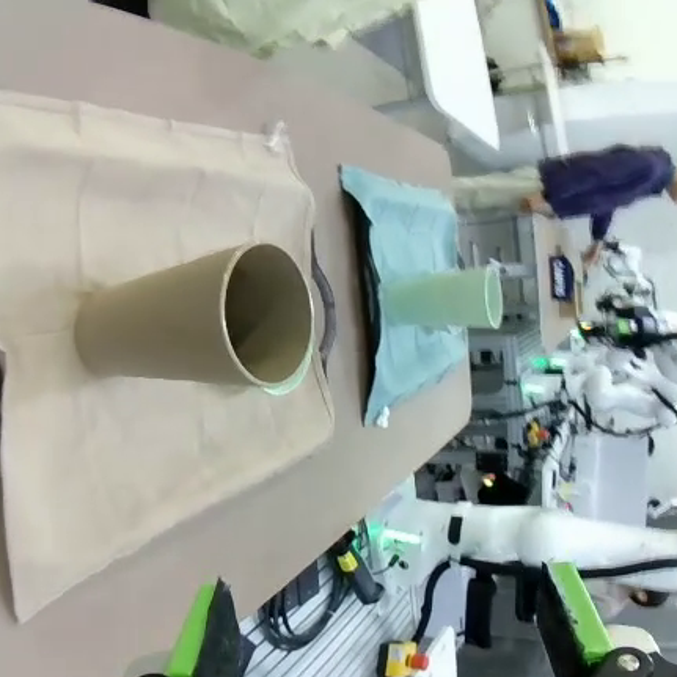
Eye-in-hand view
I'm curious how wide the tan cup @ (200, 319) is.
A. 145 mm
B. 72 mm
B
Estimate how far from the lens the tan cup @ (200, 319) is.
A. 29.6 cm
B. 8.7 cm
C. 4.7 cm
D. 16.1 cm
A
